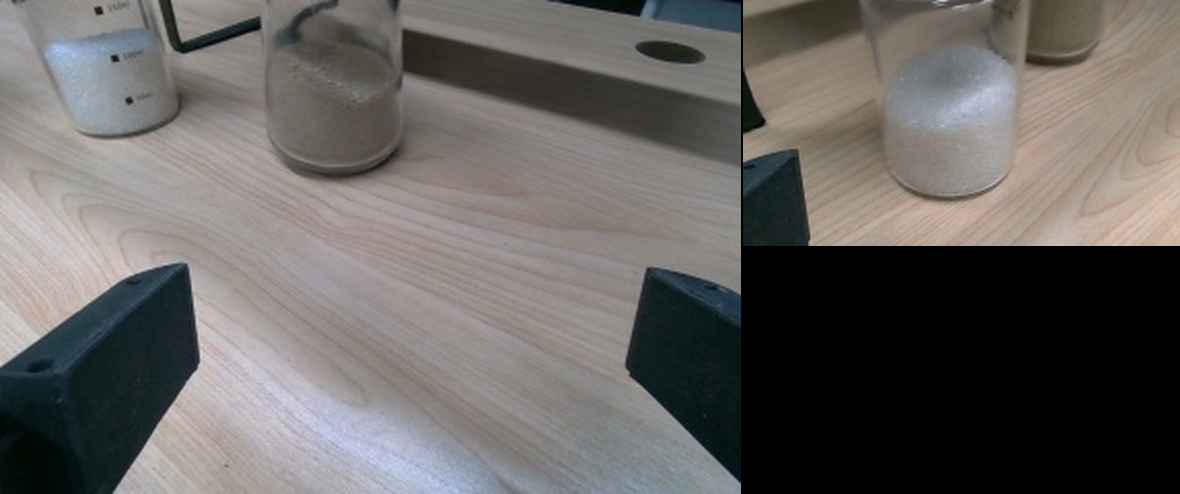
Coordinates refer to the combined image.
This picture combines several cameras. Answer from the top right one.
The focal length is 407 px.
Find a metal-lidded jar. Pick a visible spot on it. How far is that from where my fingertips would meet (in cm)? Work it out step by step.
Where the fingertips would meet: at (996, 166), depth ≈ 11.4 cm
Metal-lidded jar: at (947, 84), depth ≈ 13.8 cm
Forward = object depth − fingertip depth = 13.8 − 11.4 = 2.4 cm
Right of the fingertips ≈ -1.4 cm
Down from the fingertips ≈ -2.6 cm
Straight-line distance = √(forward² + right² + down²) = √(2.4² + (-1.4)² + (-2.6)²) = 3.8 cm
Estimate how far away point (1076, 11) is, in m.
0.227
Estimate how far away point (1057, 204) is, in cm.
16.4
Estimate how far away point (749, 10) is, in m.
0.317
